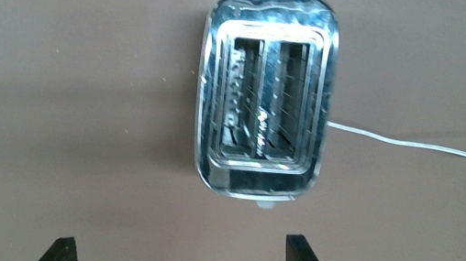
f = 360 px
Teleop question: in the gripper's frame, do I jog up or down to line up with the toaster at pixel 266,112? You'd move up.
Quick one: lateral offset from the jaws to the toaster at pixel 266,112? Just about 3.3 inches right.
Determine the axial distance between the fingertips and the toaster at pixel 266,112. It's 10.0 inches.
